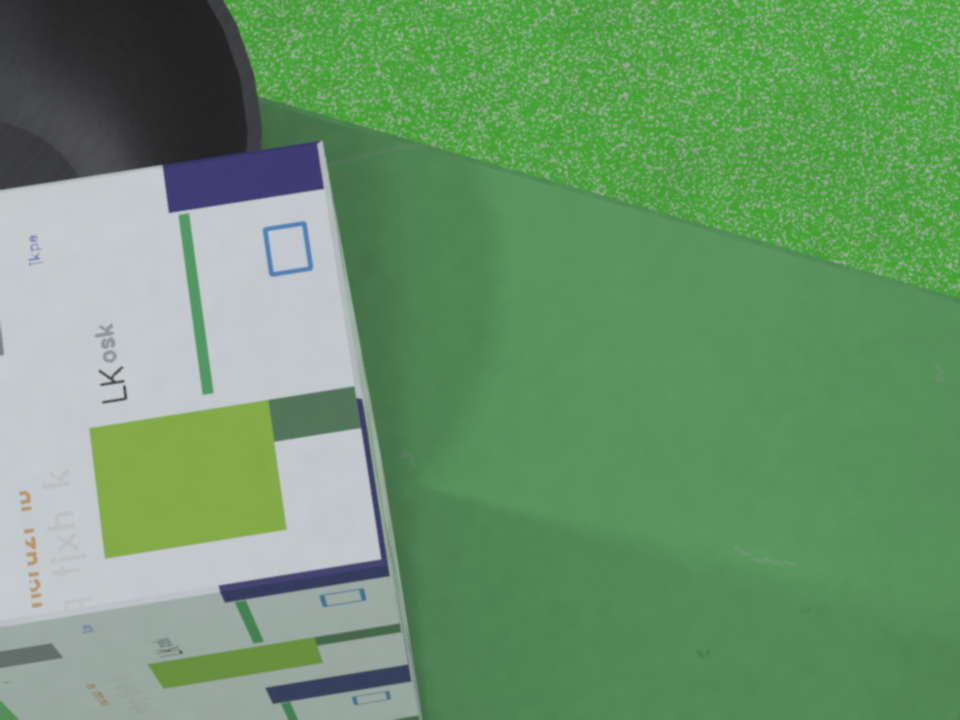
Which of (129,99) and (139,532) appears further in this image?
(129,99)

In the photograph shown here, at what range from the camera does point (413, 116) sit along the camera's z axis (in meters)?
1.478

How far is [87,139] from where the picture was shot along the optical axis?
600mm

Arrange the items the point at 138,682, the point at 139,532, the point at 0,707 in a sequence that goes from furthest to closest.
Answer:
the point at 0,707 → the point at 138,682 → the point at 139,532

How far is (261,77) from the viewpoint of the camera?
148.7cm

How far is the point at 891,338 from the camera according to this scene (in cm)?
58.8

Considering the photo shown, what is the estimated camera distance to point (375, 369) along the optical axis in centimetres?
58.8

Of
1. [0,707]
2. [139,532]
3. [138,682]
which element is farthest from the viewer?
[0,707]

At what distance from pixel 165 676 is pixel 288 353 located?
2.61 inches

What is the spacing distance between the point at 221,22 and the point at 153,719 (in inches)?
6.49

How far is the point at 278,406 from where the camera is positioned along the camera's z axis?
1.278ft

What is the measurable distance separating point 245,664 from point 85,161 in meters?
0.201

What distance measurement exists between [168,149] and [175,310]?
199 mm

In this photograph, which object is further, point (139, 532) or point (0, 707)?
point (0, 707)

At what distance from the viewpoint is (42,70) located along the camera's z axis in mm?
602

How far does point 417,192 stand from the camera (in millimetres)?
600

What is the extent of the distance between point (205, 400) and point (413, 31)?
3.674ft

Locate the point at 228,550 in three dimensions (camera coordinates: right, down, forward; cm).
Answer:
(-3.6, 2.7, 38.3)

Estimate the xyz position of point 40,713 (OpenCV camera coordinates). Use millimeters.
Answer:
(-72, 58, 439)

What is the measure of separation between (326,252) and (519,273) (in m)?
0.200

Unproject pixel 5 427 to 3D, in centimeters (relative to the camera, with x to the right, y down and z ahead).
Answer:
(-6.9, 1.0, 38.9)

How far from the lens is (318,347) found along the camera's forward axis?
39.2 centimetres
